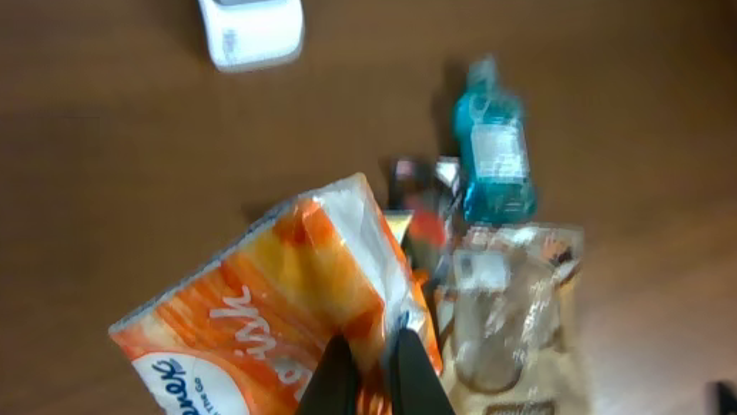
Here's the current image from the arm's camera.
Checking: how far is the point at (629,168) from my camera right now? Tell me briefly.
576 mm from the camera.
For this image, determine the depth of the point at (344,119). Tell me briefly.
I'd estimate 480 mm.
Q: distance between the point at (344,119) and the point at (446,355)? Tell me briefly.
Looks like 254 mm.
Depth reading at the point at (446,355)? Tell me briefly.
Roughly 430 mm.
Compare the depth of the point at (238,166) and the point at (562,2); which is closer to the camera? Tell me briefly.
Looks like the point at (238,166).
